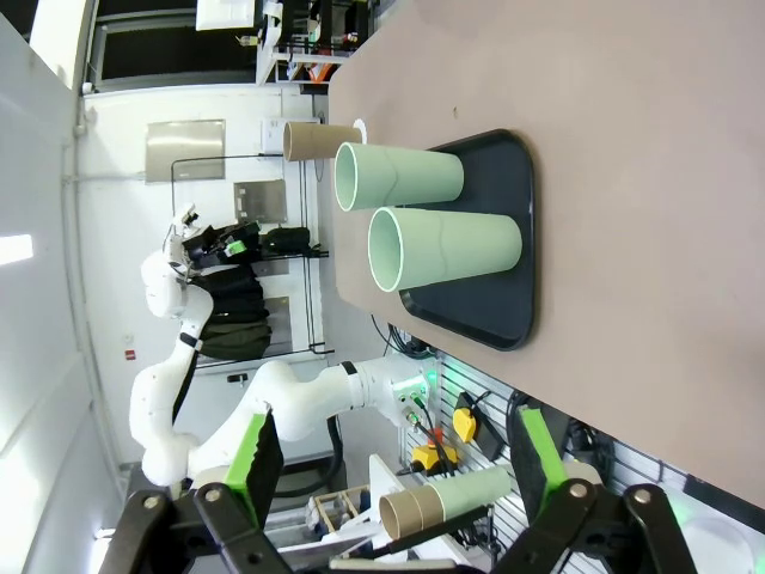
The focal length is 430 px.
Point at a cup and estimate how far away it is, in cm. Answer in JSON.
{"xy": [418, 248], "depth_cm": 41.0}
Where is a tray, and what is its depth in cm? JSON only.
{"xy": [487, 310], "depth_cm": 55.4}
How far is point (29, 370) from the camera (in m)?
2.421
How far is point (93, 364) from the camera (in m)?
3.643
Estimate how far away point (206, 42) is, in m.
3.606
